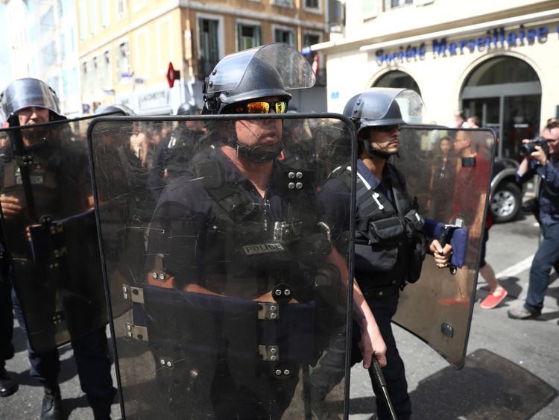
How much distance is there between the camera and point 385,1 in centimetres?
1215

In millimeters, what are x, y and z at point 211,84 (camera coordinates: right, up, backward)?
(-235, 432, -1628)

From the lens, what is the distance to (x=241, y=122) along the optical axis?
124 centimetres

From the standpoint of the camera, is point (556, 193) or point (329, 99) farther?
point (329, 99)

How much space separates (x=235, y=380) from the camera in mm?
1331

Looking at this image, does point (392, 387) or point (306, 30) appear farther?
point (306, 30)

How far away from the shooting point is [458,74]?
11102 mm

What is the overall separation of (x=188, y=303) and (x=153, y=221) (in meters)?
0.25

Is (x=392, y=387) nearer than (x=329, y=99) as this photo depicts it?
Yes

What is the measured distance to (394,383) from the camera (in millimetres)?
2184

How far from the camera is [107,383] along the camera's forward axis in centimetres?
249

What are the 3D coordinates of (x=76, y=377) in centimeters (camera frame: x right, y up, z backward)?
(-141, -116, -328)

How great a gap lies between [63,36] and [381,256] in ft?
91.5

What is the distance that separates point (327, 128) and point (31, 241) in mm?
1713

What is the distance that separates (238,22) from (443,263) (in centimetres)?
2041

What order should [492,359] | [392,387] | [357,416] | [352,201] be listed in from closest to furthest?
[352,201], [392,387], [357,416], [492,359]

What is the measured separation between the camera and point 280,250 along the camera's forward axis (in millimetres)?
1274

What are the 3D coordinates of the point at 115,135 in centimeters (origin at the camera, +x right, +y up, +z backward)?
(-47, 21, -133)

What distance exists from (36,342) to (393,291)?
179cm

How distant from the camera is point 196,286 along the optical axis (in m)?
1.32

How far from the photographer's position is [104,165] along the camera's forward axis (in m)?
1.35

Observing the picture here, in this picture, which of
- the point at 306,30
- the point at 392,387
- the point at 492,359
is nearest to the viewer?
the point at 392,387

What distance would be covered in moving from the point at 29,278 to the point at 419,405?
89.7 inches
